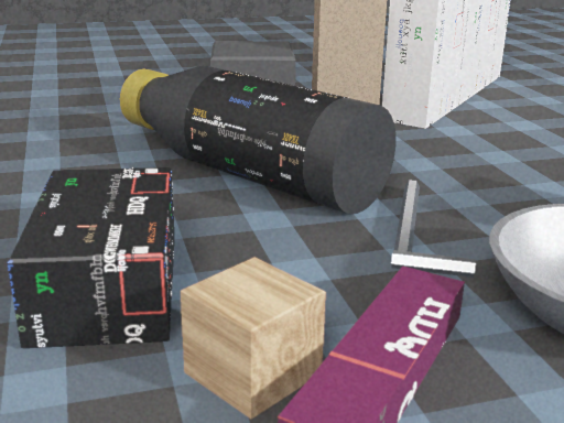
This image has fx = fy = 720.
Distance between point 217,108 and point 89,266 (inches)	5
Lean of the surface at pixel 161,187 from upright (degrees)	89
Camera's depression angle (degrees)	24
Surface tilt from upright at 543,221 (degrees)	26
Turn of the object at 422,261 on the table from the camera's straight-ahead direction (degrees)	12
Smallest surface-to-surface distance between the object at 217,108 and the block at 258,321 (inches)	3
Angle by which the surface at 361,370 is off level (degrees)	0
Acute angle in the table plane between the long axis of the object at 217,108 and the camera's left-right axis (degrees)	40
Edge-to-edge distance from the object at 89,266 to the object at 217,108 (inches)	2
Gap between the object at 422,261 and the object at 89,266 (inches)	3
